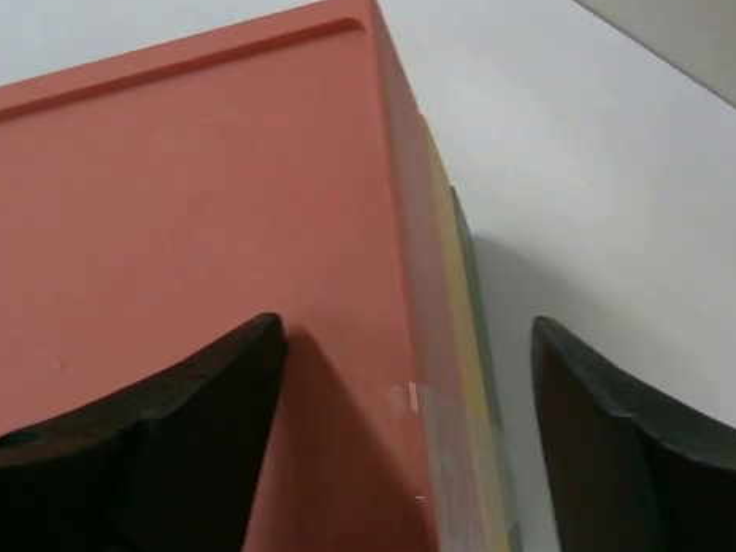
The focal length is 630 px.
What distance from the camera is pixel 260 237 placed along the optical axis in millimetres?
159

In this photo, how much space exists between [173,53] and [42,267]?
0.225 feet

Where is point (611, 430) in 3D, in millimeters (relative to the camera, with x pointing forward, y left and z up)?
(81, -33, -21)

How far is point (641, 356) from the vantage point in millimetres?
326

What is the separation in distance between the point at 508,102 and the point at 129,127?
0.870 feet

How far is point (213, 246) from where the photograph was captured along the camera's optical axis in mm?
162

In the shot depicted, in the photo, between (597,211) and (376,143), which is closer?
(376,143)

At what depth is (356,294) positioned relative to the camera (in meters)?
0.148

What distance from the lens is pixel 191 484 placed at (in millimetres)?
99

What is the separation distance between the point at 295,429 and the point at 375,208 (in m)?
0.054

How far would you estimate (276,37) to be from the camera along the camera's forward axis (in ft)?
0.557

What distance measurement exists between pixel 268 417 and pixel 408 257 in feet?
0.157

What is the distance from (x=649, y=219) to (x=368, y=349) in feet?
0.849

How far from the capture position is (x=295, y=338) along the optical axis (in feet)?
0.491

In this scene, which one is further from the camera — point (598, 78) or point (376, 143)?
point (598, 78)

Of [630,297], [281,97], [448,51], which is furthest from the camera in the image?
[448,51]

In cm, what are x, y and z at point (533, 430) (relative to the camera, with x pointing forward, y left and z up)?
(33.4, -9.0, -8.4)

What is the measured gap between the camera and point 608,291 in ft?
1.112

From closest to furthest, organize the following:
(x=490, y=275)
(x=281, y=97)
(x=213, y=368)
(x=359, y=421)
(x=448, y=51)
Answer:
(x=213, y=368) < (x=359, y=421) < (x=281, y=97) < (x=490, y=275) < (x=448, y=51)

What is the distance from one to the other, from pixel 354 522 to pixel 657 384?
24.3cm

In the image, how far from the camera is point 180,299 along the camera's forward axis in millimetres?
161

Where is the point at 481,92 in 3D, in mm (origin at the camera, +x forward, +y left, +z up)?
(390, -73, 118)

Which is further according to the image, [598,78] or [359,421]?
[598,78]
